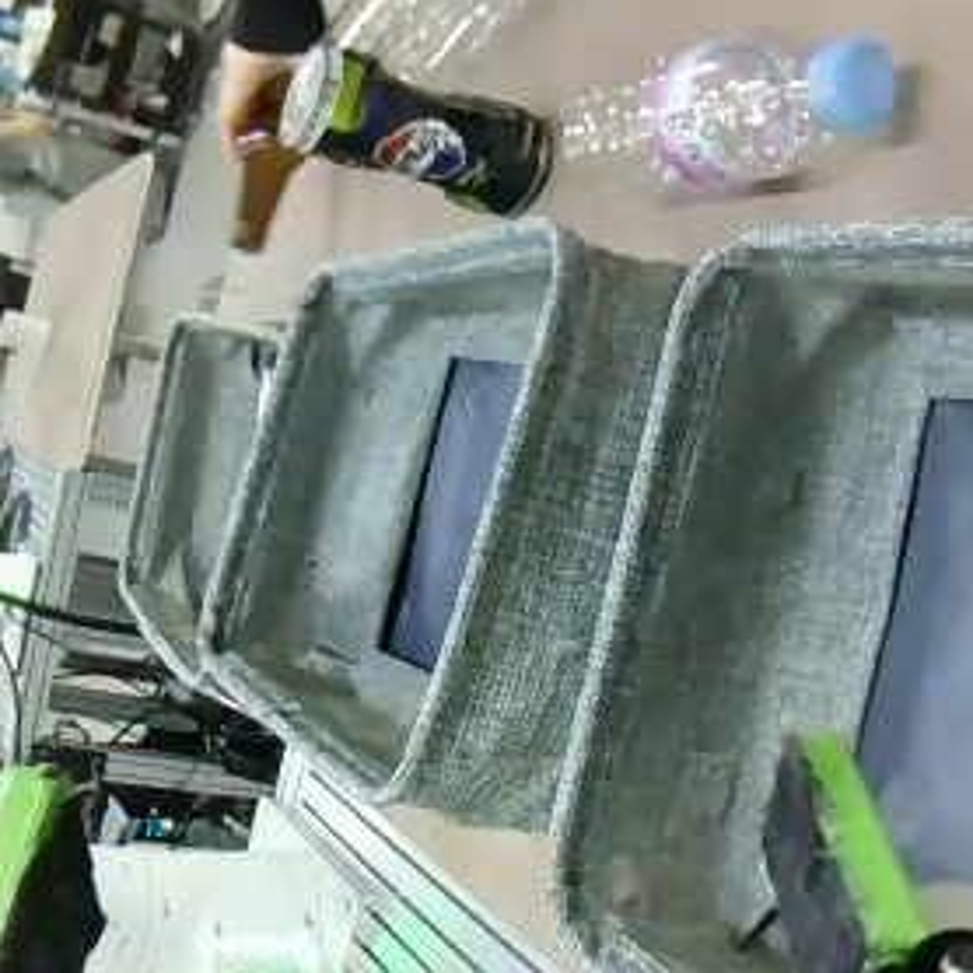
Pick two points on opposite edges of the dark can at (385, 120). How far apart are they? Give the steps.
Real size ≈ 14.0 cm
Edge pixels: (293, 90), (548, 175)
Size in the image = sqrt((548 - 293)^2 + (175 - 90)^2) = 269 px
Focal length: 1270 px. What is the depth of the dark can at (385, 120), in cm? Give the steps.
Depth = focal length * real size / size in the image = 1270 * 14.0 / 269 = 66.1 cm
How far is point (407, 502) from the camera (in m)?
0.683
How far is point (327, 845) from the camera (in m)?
1.004
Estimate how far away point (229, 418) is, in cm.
94.0
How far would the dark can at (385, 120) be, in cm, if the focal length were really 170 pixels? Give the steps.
Depth = focal length * real size / size in the image = 170 * 14.0 / 269 = 8.8 cm
